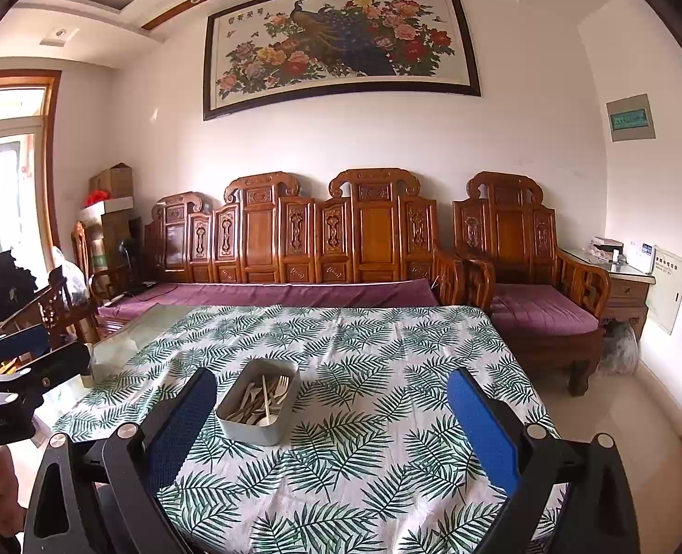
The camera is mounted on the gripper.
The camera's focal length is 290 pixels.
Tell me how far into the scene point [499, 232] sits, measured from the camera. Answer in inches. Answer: It's roughly 57.5 in from the lens.
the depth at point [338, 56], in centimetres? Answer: Its depth is about 137.8 cm.
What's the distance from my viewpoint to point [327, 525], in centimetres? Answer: Point [327, 525] sits about 28.0 cm away.
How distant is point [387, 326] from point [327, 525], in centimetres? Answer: Roughly 61.9 cm.
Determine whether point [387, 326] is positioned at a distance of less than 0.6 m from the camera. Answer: no
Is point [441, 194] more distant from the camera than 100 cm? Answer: yes
